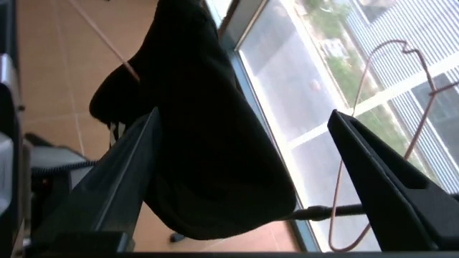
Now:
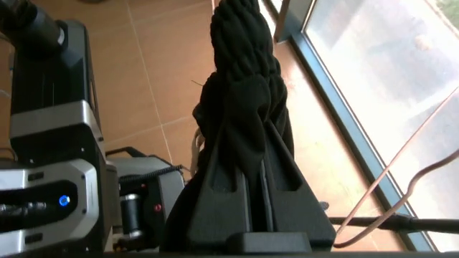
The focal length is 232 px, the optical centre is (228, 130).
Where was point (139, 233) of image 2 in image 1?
[32, 241]
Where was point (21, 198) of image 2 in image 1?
out of view
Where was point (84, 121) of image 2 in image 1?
[4, 81]
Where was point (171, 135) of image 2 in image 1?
[87, 126]
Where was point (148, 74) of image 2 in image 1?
[64, 53]
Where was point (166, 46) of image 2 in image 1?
[92, 27]
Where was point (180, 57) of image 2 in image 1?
[108, 43]
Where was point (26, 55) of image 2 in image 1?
out of view
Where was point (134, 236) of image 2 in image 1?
[24, 246]
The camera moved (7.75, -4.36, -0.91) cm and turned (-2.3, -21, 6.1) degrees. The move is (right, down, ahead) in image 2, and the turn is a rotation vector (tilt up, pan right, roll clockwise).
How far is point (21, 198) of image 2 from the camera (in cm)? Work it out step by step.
Match in image 1: out of view, so can't triangulate
Depth by eye ≈ 39.9 cm
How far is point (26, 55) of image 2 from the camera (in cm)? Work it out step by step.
Match in image 1: out of view, so can't triangulate
Depth by eye ≈ 45.8 cm
